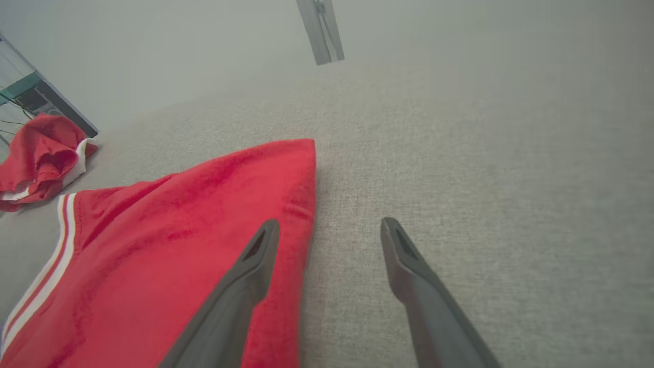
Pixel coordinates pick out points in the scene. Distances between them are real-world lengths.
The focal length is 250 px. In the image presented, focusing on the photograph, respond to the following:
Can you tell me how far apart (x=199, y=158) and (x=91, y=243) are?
4.43 inches

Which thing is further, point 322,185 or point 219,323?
point 322,185

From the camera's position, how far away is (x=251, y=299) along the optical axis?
0.253 feet

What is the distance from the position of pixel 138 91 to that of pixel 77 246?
0.840 m

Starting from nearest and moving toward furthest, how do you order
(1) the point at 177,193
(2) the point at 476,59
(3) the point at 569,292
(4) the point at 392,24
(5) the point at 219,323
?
(5) the point at 219,323, (3) the point at 569,292, (1) the point at 177,193, (2) the point at 476,59, (4) the point at 392,24

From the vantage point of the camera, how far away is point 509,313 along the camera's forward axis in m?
0.099

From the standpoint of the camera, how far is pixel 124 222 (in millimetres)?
167

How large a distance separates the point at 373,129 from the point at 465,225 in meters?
0.102

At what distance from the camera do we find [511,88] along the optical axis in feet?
0.603

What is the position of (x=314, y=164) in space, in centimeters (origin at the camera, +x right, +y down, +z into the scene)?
(-0.7, -2.5, 15.7)

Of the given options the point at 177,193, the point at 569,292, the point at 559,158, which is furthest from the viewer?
the point at 177,193

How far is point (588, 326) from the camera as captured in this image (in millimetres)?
89

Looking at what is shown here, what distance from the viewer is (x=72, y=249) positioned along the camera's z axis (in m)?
0.188

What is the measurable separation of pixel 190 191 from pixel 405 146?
14.7 centimetres

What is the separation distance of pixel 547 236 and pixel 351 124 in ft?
0.488

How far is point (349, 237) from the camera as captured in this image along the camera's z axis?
5.54 inches

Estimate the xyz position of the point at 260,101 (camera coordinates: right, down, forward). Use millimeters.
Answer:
(-79, -124, 305)

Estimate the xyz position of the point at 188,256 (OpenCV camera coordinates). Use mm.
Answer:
(-78, 30, 143)

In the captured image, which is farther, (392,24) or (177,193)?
(392,24)

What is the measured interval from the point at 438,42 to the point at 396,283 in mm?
316

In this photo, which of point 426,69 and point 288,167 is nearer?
point 288,167

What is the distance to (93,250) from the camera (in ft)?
0.539

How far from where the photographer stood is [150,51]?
0.686 meters
